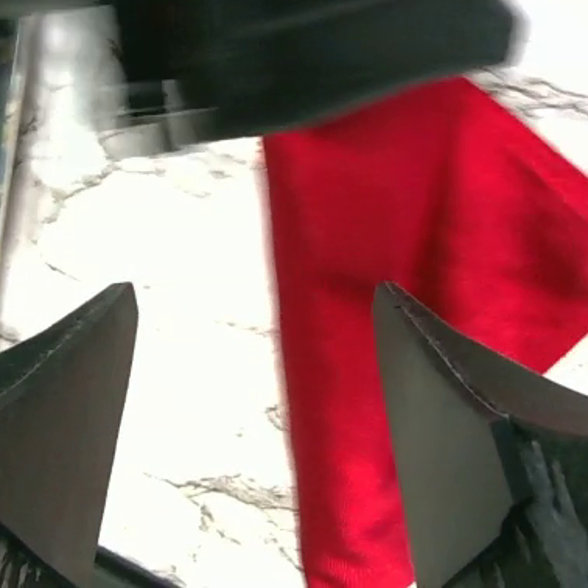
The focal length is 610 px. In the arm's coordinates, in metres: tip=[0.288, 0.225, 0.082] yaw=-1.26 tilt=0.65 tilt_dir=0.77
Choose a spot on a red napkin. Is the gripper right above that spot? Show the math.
Red napkin: at (427, 192)
Going straight down, the gripper lands at: (323, 218)
Error right in the image ≈ 0.034 m
Error up in the image ≈ 0.012 m
Image right, in the arm's axes = (cos(yaw), sin(yaw)) = (cos(-1.26), sin(-1.26)) = (0.306, -0.952)
Image up, in the arm's axes = (-sin(yaw), cos(yaw)) = (0.952, 0.306)
Move = error right * image right + error up * image up = 0.034 * (0.306, -0.952) + 0.012 * (0.952, 0.306) = (0.022, -0.029) m
Goal = tip + move = (0.288, 0.225) + (0.022, -0.029) = (0.310, 0.196) m
Length of the move = sqrt(0.022^2 + (-0.029)^2) = 0.036 m
Lined up (within 0.02 m)? 0.036 >= 0.02, so no
